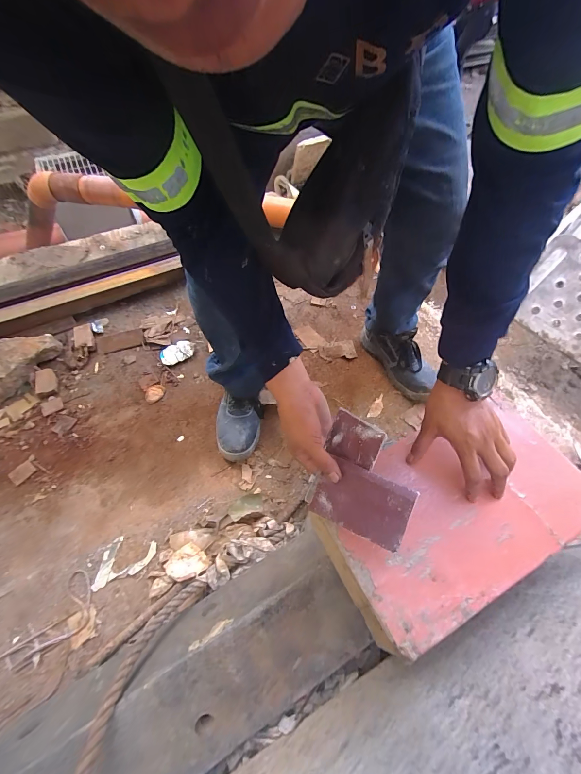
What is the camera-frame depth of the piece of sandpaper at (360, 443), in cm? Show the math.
Edge pixels: (331, 428), (379, 453)
Physical size parallel to the image plane ≈ 7.1 cm
Size in the image = √((379 - 331)² + (453 - 428)²) = 54 px
Focal length ≈ 320 px
Depth = focal length × physical size / size in the image = 320 × 7.1 / 54 = 42.1 cm
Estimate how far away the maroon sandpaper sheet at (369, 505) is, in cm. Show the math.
Edge pixels: (316, 482), (407, 523)
Physical size parallel to the image plane ≈ 12.5 cm
Size in the image = √((407 - 316)² + (523 - 482)²) = 100 px
Depth = focal length × physical size / size in the image = 320 × 12.5 / 100 = 40.0 cm
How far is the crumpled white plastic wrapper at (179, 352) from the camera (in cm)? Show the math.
Edge pixels: (160, 360), (193, 346)
Physical size parallel to the image plane ≈ 10.8 cm
Size in the image = √((193 - 160)² + (360 - 346)²) = 36 px
Depth = focal length × physical size / size in the image = 320 × 10.8 / 36 = 96.0 cm
